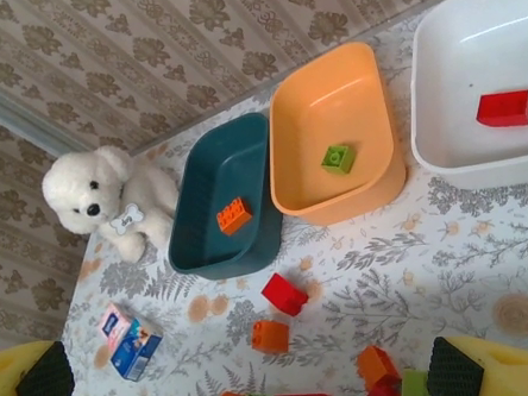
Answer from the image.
<question>Real-world size check: is the orange tub seen at (325, 107) or the green lego seen at (339, 157) larger?</question>
<answer>orange tub</answer>
<question>So if the green lego seen at (339, 157) were to go to where the white tub seen at (491, 36) is, what's that move in the camera's left/right, up/down and forward/back? Use millimeters. Positive means right and up and forward.</question>
<answer>(178, 145, -39)</answer>
<question>Compared to the orange lego seen at (233, 214), which way vertically is the white tub seen at (491, 36) in the image, down or up?</question>
<answer>up</answer>
<question>To get the white tub seen at (491, 36) over to the teal tub seen at (212, 167), would it have to go right or left in the image?</question>
<answer>left</answer>
<question>Considering only the image's vertical axis, to reach the white tub seen at (491, 36), which way does the orange tub seen at (325, 107) need to move?</question>
<answer>up</answer>
<question>Tell me: right or left, which way does the red lego seen at (504, 108) have to move to be centred across the width of the photo?</question>
<answer>left</answer>
<question>Measured from the teal tub seen at (212, 167), is the orange tub seen at (325, 107) up or down in the camera frame?</question>
<answer>up</answer>
<question>compared to the teal tub seen at (212, 167), is the red lego seen at (504, 108) farther from or closer to the camera?</question>
<answer>closer</answer>
